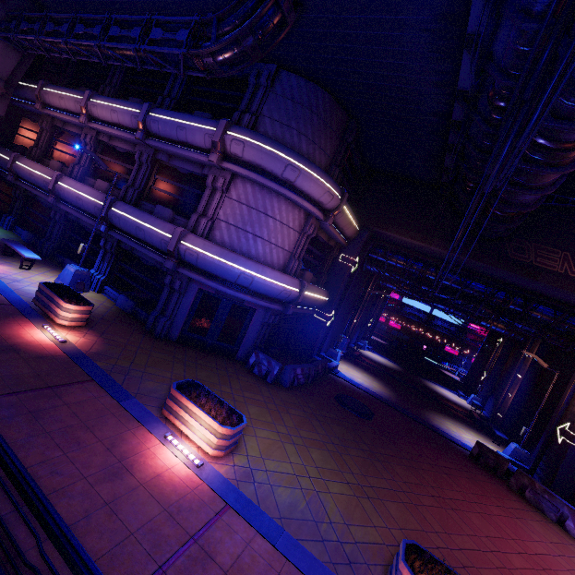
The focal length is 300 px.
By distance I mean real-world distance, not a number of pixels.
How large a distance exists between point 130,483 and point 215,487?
5.61ft

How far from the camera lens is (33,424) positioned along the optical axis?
606 cm

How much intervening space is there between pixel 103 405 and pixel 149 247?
7.67m

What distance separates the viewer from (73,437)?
20.2 feet

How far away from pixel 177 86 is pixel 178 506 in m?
16.7

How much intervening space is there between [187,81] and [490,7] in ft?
44.3

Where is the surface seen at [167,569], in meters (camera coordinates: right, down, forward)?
(-1.84, 4.33, 4.56)

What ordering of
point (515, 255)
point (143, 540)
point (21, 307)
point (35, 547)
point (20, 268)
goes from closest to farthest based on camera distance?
point (35, 547) < point (143, 540) < point (21, 307) < point (20, 268) < point (515, 255)

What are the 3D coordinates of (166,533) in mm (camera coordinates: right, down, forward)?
(-2064, 4197, 5089)

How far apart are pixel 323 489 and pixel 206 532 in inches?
140

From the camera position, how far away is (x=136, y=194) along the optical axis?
1451 centimetres

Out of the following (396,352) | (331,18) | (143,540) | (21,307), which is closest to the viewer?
(143,540)

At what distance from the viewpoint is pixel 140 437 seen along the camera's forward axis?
6929 millimetres

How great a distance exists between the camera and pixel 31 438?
5728mm

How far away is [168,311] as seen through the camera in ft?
42.1

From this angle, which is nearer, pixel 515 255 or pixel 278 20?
pixel 278 20

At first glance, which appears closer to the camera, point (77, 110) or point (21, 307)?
point (21, 307)

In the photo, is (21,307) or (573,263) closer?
(21,307)

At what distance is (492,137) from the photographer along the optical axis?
9351 millimetres

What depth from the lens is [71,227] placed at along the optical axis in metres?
17.1

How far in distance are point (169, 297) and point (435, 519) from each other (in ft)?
40.3

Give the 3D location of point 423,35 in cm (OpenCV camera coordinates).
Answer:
(392, -728, 846)

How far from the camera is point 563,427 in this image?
575 inches
